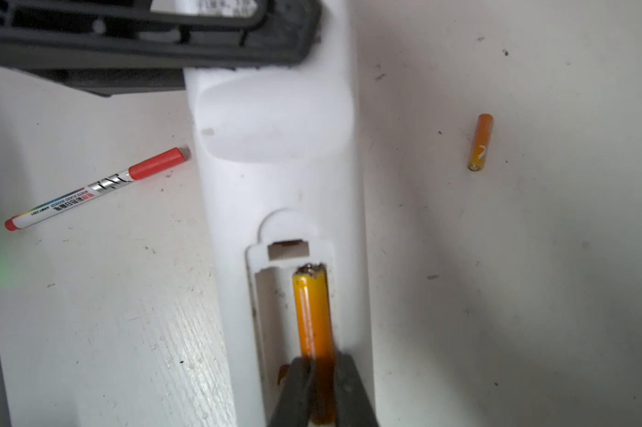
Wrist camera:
quick check: the red cap seen at column 158, row 164 left or right of the tool tip
Tell me briefly. (Use 'N/A' if it's out of view.)
Going by the photo, left.
Locate a small orange cylindrical battery with one point. (Use 'N/A' if it's out of view.)
column 313, row 319
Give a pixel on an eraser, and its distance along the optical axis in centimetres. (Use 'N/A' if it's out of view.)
N/A
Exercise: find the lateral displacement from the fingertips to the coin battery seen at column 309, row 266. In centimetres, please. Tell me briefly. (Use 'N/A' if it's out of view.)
N/A
